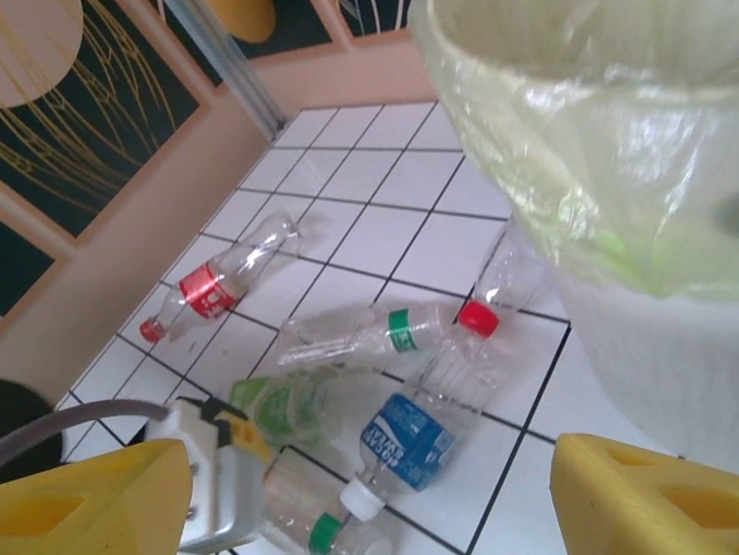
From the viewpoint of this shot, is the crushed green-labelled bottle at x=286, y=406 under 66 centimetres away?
yes

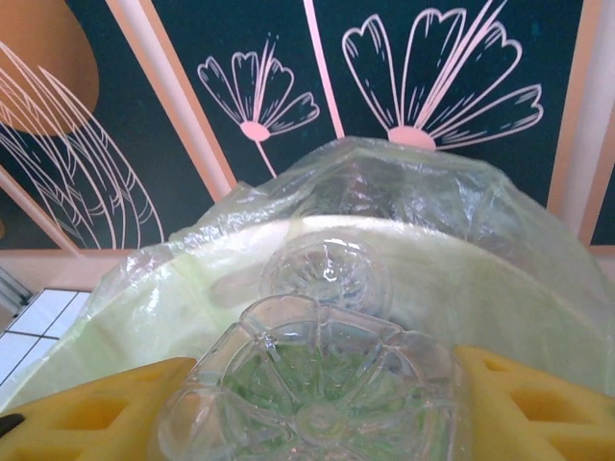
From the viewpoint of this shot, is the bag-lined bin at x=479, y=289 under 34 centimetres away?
yes

